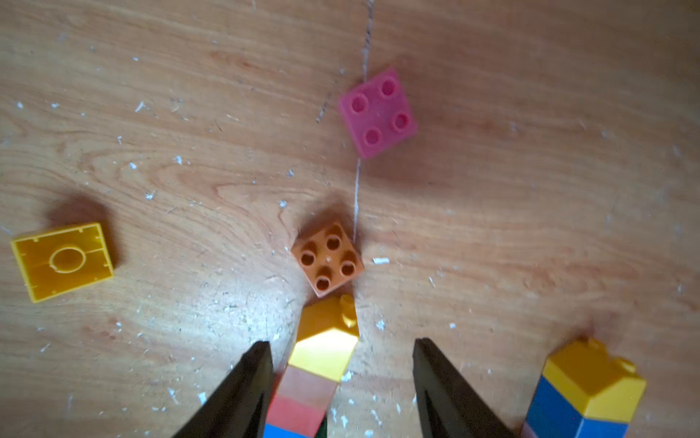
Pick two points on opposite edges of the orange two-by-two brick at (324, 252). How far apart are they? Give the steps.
Real span ≈ 3.4 cm
Endpoints: (312, 231), (343, 285)
Apparent span = √((343 - 312)² + (285 - 231)²) = 62 px
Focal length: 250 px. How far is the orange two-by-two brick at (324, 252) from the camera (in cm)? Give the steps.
Distance = focal length · real span / apparent span = 250 · 3.4 / 62 = 13.7 cm
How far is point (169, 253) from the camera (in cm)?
15.6
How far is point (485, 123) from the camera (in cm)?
14.8
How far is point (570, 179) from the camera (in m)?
0.156
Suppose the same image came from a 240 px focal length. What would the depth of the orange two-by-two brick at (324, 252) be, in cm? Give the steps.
Distance = focal length · real span / apparent span = 240 · 3.4 / 62 = 13.2 cm
